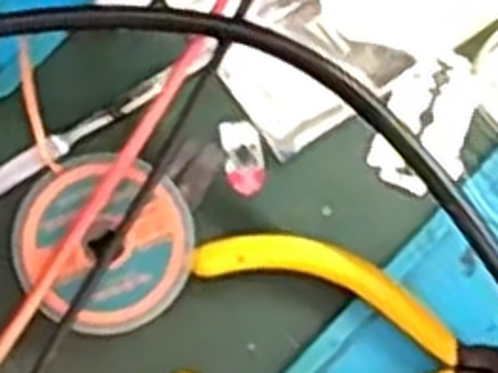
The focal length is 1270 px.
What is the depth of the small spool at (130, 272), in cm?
33.2
